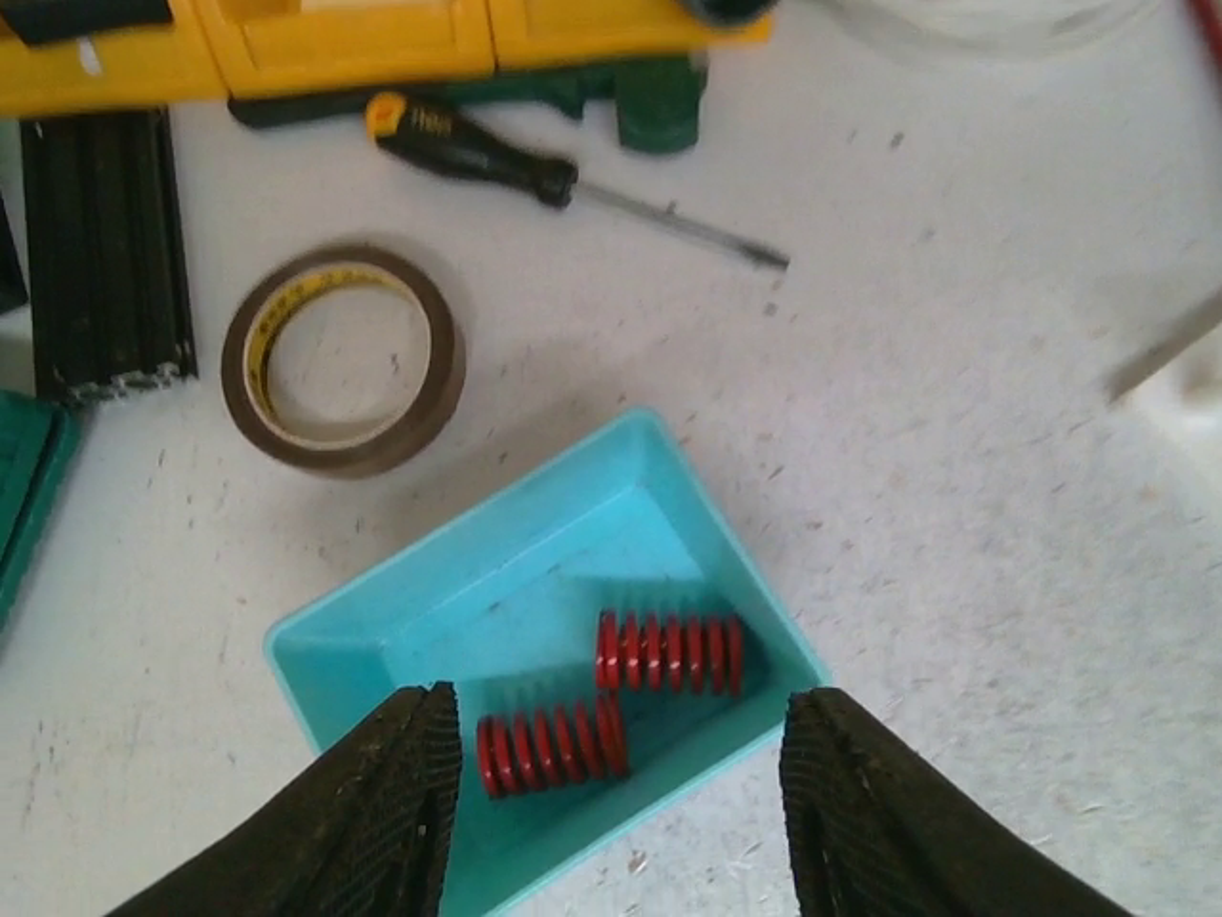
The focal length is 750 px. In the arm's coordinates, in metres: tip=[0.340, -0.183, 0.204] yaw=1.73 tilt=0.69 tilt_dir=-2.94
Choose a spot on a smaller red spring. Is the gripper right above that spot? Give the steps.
Smaller red spring: at (545, 755)
Spot straight below the gripper: (653, 679)
Offset right in the picture ≈ -0.037 m
Offset up in the picture ≈ -0.025 m
Picture right, in the arm's axes = (cos(yaw), sin(yaw)) = (cos(1.73), sin(1.73)) = (-0.159, 0.987)
Picture up, in the arm's axes = (-sin(yaw), cos(yaw)) = (-0.987, -0.159)
Move = offset right × picture right + offset up × picture up = -0.037 × (-0.159, 0.987) + (-0.025) × (-0.987, -0.159) = (0.031, -0.033) m
Target = tip + move = (0.340, -0.183) + (0.031, -0.033) = (0.371, -0.216) m
Distance to move = √(0.031² + (-0.033)²) = 0.045 m
Lined up (within 0.02 m)? 0.045 ≥ 0.02, so no
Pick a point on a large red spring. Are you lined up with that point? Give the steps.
Large red spring: at (655, 654)
Spot straight below the gripper: (653, 679)
Offset right in the picture ≈ 0.001 m
Offset up in the picture ≈ 0.009 m
Picture right, in the arm's axes = (cos(yaw), sin(yaw)) = (cos(1.73), sin(1.73)) = (-0.159, 0.987)
Picture up, in the arm's axes = (-sin(yaw), cos(yaw)) = (-0.987, -0.159)
Move = offset right × picture right + offset up × picture up = 0.001 × (-0.159, 0.987) + 0.009 × (-0.987, -0.159) = (-0.009, 0.000) m
Target = tip + move = (0.340, -0.183) + (-0.009, 0.000) = (0.331, -0.183) m
Distance to move = √((-0.009)² + 0.000²) = 0.009 m
Lined up (within 0.02 m)? 0.009 < 0.02, so yes
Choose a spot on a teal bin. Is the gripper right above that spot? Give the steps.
Teal bin: at (489, 606)
Spot straight below the gripper: (653, 679)
Offset right in the picture ≈ -0.064 m
Offset up in the picture ≈ 0.028 m
Picture right, in the arm's axes = (cos(yaw), sin(yaw)) = (cos(1.73), sin(1.73)) = (-0.159, 0.987)
Picture up, in the arm's axes = (-sin(yaw), cos(yaw)) = (-0.987, -0.159)
Move = offset right × picture right + offset up × picture up = -0.064 × (-0.159, 0.987) + 0.028 × (-0.987, -0.159) = (-0.017, -0.068) m
Target = tip + move = (0.340, -0.183) + (-0.017, -0.068) = (0.323, -0.251) m
Distance to move = √((-0.017)² + (-0.068)²) = 0.070 m
Lined up (within 0.02 m)? 0.070 ≥ 0.02, so no
